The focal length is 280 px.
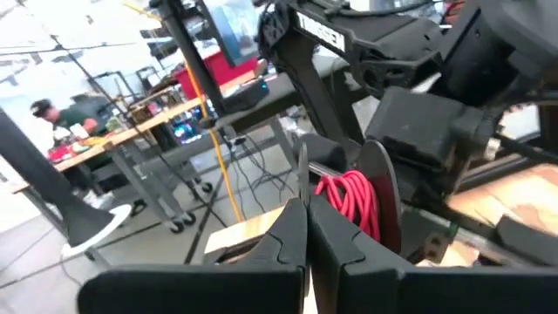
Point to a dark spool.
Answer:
[384,196]

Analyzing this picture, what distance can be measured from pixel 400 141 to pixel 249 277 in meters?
0.154

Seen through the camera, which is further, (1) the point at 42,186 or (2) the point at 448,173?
(1) the point at 42,186

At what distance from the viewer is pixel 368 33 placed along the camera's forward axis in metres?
0.273

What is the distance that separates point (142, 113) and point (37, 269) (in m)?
2.292

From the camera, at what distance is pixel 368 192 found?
0.430 feet

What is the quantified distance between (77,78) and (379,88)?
5.235 meters

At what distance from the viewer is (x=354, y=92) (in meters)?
0.883

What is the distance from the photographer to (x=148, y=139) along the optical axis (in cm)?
236.7

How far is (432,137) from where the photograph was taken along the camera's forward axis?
0.521 feet

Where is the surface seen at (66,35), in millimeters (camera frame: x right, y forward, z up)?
(-3085, 4006, 1790)

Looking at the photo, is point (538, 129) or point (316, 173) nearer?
point (316, 173)

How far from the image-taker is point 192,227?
256.8 centimetres

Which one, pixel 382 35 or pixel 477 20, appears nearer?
pixel 477 20

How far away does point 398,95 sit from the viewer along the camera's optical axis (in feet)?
0.572

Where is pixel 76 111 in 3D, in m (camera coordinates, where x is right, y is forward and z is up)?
(-2.504, 3.408, 0.594)

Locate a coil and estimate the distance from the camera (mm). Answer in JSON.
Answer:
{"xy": [350, 202], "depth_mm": 128}

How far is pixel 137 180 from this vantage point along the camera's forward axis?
240.8 cm

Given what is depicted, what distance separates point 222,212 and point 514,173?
230.6 cm
